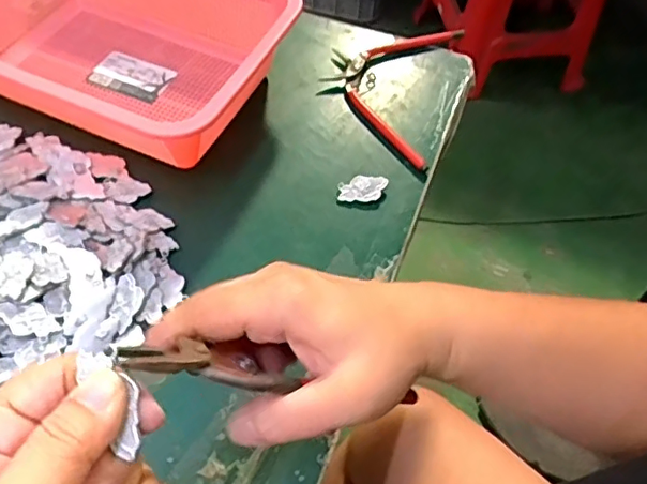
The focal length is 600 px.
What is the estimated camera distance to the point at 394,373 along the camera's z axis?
24.6 cm

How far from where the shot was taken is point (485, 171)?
55.70 inches

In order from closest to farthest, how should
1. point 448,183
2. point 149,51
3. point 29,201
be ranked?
1. point 29,201
2. point 149,51
3. point 448,183

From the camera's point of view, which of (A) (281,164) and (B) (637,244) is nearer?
(A) (281,164)

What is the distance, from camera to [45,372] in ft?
0.673

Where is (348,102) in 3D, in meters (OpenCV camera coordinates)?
(0.021, -0.119, 0.510)

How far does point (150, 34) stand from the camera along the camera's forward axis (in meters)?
0.561

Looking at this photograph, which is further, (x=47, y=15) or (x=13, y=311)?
(x=47, y=15)

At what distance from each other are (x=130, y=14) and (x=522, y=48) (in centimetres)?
116.5

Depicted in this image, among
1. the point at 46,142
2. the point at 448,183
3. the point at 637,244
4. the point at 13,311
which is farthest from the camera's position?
the point at 448,183

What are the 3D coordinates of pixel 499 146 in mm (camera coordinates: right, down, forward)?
(412, -224, 1404)

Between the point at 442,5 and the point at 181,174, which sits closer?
the point at 181,174

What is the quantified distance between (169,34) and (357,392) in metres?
0.441

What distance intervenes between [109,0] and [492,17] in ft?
3.339

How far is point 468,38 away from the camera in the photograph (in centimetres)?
142.0

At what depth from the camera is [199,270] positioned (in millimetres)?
418

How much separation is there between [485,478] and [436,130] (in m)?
0.299

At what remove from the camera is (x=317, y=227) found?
44.6 centimetres

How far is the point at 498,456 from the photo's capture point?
1.702 feet

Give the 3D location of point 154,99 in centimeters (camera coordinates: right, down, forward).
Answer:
(-14.1, -11.9, 50.1)

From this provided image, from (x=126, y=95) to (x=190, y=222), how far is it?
141 millimetres

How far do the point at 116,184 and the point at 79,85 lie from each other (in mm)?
116

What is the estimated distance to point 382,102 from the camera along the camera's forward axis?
515 mm
